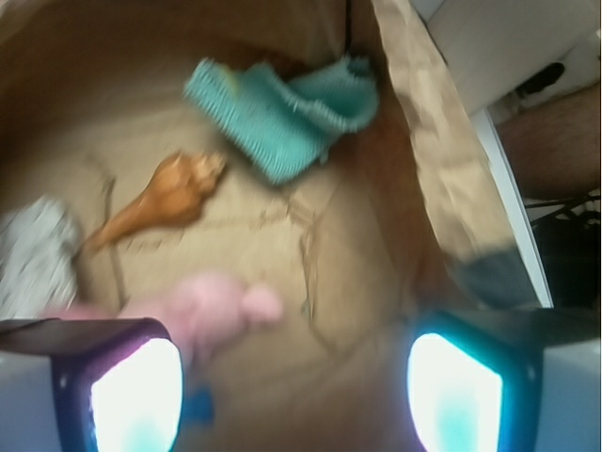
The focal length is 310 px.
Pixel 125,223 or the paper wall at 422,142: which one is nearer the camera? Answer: paper wall at 422,142
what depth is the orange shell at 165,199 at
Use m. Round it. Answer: 0.17
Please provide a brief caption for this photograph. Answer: Gripper above assorted objects in brown paper
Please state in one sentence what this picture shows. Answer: The picture shows a gripper's view into a brown paper container holding an orange-brown shell, a folded teal cloth, a soft-looking pink object and a few other items.
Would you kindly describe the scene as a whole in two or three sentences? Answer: A gripper with two brightly glowing fingertips is positioned above the interior of a creased brown paper container. Inside lie an orange-brown spiral shell, a ribbed teal cloth, a blurry pink object, a crumpled grey-white item and a small blue item. Beyond the container's edge on the right, pale panels and part of what appears to be a person's limb are visible.
